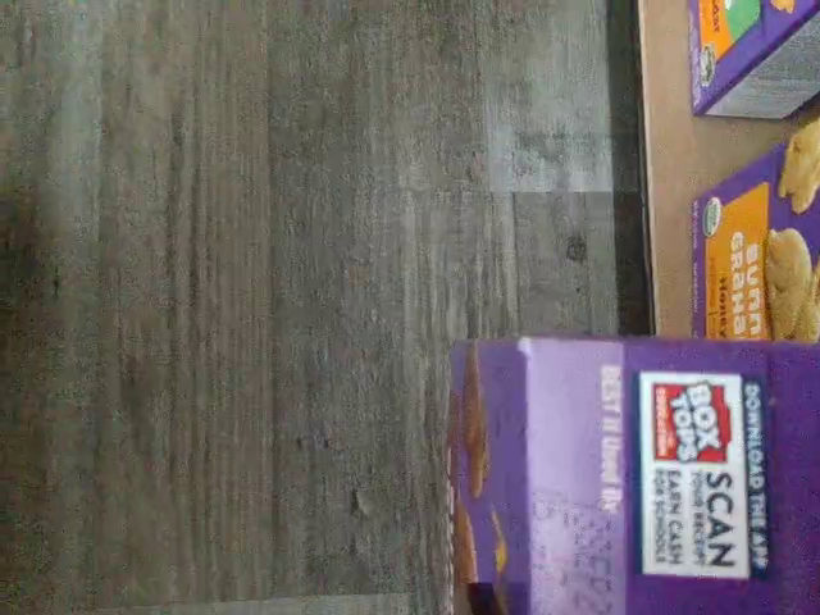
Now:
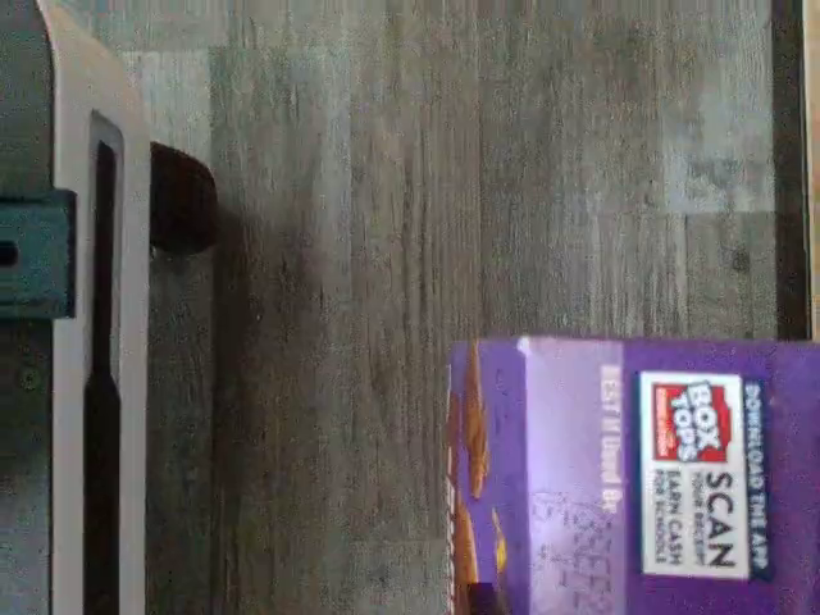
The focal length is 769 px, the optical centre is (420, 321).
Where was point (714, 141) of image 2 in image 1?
[544, 109]
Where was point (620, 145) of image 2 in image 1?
[438, 110]
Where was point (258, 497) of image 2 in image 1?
out of view
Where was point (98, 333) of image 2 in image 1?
out of view
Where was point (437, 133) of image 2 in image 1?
[215, 85]
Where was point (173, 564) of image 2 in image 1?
out of view
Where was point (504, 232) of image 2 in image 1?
[298, 208]
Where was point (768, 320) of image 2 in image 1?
[607, 316]
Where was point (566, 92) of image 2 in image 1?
[374, 45]
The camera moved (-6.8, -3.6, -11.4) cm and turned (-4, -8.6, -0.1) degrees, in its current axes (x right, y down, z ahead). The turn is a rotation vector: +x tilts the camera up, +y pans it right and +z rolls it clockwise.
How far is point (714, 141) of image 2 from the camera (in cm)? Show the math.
Match in image 1: (544, 109)
Lens distortion: small
Corrected for the turn = (544, 109) rotated by (4, 8.6, 0.1) degrees = (671, 41)
Shift in y = 41 - 141 = -100 px
Pixels from centre = 41 - 321 = -280 px
Depth = (focal length * move down - pixels from centre * move ahead) / shift = (769 * (-3.6) - (-280) * (-11.4)) / (-100) = (-2768.4 - 3192) / (-100) = -5960.4 / (-100) = 59.6 cm
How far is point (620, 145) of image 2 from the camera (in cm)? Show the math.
Match in image 1: (438, 110)
Lens distortion: small
Corrected for the turn = (438, 110) rotated by (4, 8.6, 0.1) degrees = (557, 47)
Shift in y = 47 - 145 = -98 px
Pixels from centre = 47 - 321 = -274 px
Depth = (focal length * move down - pixels from centre * move ahead) / shift = (769 * (-3.6) - (-274) * (-11.4)) / (-98) = (-2768.4 - 3123.6) / (-98) = -5892 / (-98) = 60.1 cm
